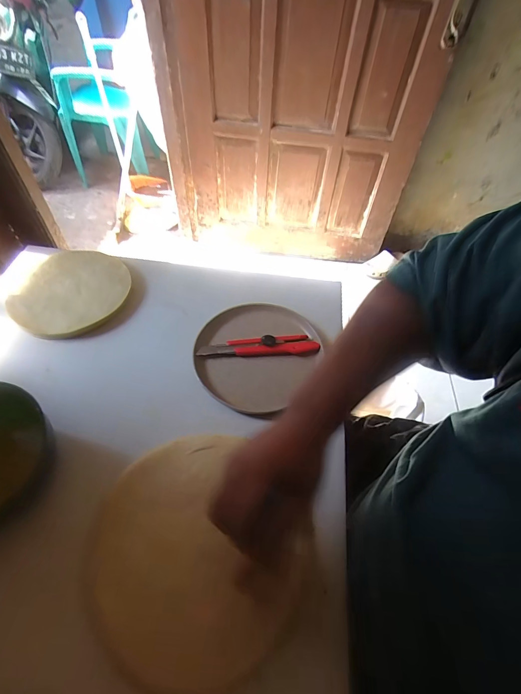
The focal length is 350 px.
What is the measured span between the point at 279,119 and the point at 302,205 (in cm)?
38.0

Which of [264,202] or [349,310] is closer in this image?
[264,202]

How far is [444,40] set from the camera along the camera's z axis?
3.505 feet

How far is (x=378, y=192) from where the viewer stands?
59.97 inches

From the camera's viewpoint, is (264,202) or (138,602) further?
(264,202)

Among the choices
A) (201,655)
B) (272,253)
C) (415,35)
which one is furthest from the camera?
(272,253)

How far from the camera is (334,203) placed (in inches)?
63.34

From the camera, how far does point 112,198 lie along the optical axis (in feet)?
7.641

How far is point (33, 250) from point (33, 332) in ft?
0.714

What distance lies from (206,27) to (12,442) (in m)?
1.470

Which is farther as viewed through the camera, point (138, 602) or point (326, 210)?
point (326, 210)

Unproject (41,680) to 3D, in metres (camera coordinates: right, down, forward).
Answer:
(-0.194, 0.295, 0.306)

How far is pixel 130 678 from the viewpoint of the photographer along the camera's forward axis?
0.304 m

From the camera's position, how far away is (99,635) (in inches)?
12.59

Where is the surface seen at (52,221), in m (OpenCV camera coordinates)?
(-0.413, -0.249, 0.686)

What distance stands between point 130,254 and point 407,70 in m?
1.550

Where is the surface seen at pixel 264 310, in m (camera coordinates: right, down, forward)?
(0.007, -0.058, 0.557)

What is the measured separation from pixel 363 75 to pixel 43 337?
1.226 m

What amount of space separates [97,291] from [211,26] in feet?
3.914

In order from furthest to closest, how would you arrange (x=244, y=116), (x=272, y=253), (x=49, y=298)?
(x=272, y=253)
(x=244, y=116)
(x=49, y=298)

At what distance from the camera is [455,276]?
1.037 ft

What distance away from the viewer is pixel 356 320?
36.2 cm

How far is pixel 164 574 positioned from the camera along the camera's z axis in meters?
0.348
